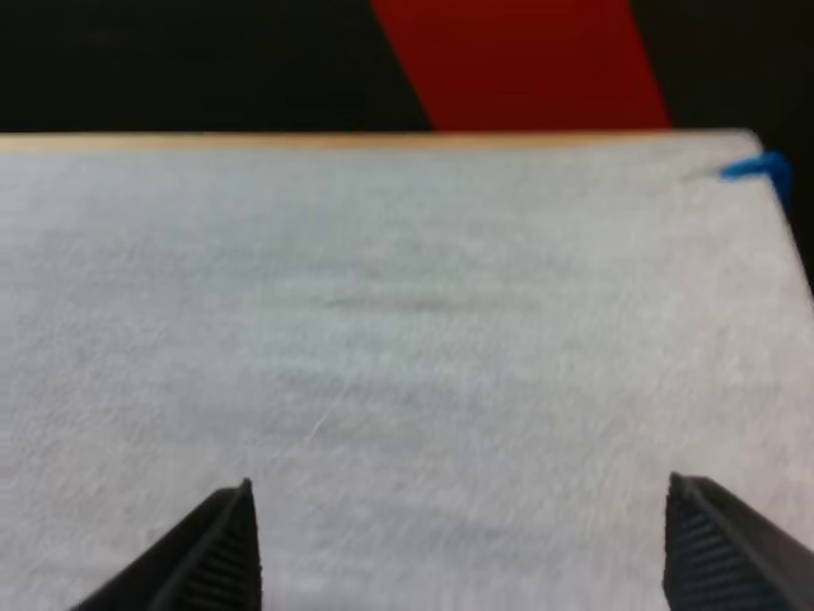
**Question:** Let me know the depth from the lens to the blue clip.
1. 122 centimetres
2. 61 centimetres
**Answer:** 2

